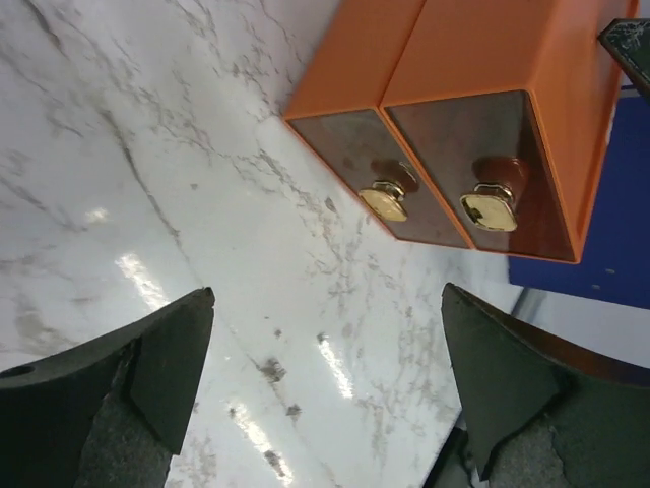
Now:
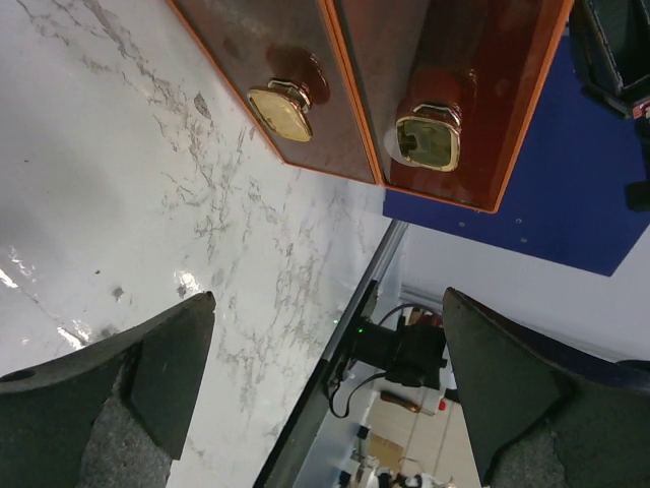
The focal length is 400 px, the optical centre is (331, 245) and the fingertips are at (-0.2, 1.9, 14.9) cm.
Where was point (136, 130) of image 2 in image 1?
[289, 225]
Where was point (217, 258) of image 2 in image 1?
[346, 314]
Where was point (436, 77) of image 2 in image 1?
[485, 165]
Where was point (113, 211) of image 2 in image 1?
[274, 277]
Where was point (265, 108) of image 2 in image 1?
[371, 201]
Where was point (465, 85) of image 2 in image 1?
[510, 167]
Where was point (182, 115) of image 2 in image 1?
[317, 212]
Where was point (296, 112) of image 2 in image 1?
[392, 201]
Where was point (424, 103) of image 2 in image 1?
[480, 183]
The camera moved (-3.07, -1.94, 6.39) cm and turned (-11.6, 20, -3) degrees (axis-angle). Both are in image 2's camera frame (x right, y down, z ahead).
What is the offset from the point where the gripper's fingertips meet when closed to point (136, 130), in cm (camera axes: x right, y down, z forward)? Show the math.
In image 1: (289, 225)
Lens distortion: small
Corrected for the turn = (289, 225) rotated by (11.6, -20, 3) degrees = (135, 128)
Parallax in y = 128 - 130 = -2 px, too small to triangulate
Depth by eye ≈ 16.8 cm
Right of the camera = (x - centre x) * depth / focal length = (136 - 331) * 16.8 / 400 = -8.2 cm
Down from the camera = (y - centre y) * depth / focal length = (130 - 245) * 16.8 / 400 = -4.8 cm
From the fingertips = (right, down, depth) - fingertips = (-8.2, -4.8, 16.8) - (-0.2, 1.9, 14.9) = (-8.0, -6.7, 1.9) cm
Between the fingers? no
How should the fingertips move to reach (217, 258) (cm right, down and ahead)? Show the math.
In image 1: (346, 314)
Lens distortion: small
Corrected for the turn = (346, 314) rotated by (11.6, -20, 3) degrees = (201, 230)
Parallax in y = 230 - 258 = -28 px
Pixels from centre = 230 - 245 = -15 px
Depth = (focal length * move down - pixels from centre * move ahead) / parallax = (400 * (-1.94) - (-15) * 6.39) / (-28) = (-776 - (-95.85)) / (-28) = -680.15 / (-28) = 24.3 cm
Right of the camera = (x - centre x) * depth / focal length = (217 - 331) * 24.3 / 400 = -6.9 cm
Down from the camera = (y - centre y) * depth / focal length = (258 - 245) * 24.3 / 400 = 0.8 cm
From the fingertips = (right, down, depth) - fingertips = (-6.9, 0.8, 24.3) - (-0.2, 1.9, 14.9) = (-6.7, -1.1, 9.4) cm
Between the fingers? no
